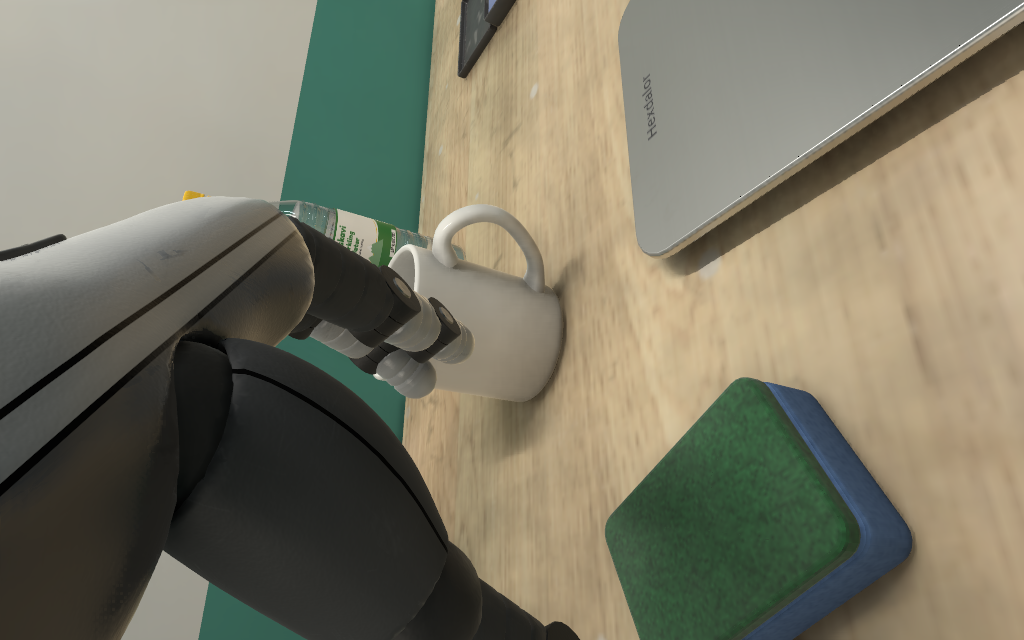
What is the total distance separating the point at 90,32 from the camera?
60.9 centimetres

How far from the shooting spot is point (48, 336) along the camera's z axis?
0.210 ft

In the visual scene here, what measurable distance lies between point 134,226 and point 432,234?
563mm

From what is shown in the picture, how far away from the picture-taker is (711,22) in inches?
11.84

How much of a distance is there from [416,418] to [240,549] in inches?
20.04

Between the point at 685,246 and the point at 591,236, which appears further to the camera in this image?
the point at 591,236

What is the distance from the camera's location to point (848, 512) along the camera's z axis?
183 millimetres

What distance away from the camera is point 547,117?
477 mm

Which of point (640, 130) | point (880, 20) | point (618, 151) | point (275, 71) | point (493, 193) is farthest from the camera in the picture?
point (275, 71)

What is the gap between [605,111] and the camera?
0.41 m

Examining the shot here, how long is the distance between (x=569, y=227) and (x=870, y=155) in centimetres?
20.1

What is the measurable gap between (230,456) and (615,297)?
0.29 m

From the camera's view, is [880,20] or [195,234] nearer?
[195,234]

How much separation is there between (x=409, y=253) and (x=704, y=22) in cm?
19.6

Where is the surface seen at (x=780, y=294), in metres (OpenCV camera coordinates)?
(0.103, -0.010, 0.255)

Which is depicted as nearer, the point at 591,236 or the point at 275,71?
the point at 591,236

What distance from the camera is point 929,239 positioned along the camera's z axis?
8.19 inches

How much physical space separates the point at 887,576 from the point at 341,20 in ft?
2.53

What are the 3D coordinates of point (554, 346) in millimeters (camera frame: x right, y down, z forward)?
(25, 15, 384)

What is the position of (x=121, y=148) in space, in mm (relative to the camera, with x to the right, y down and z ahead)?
(-343, -151, 582)

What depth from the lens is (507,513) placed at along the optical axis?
1.329ft

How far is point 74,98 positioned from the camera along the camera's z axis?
57.9 centimetres

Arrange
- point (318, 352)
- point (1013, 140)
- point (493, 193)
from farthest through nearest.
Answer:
point (318, 352)
point (493, 193)
point (1013, 140)
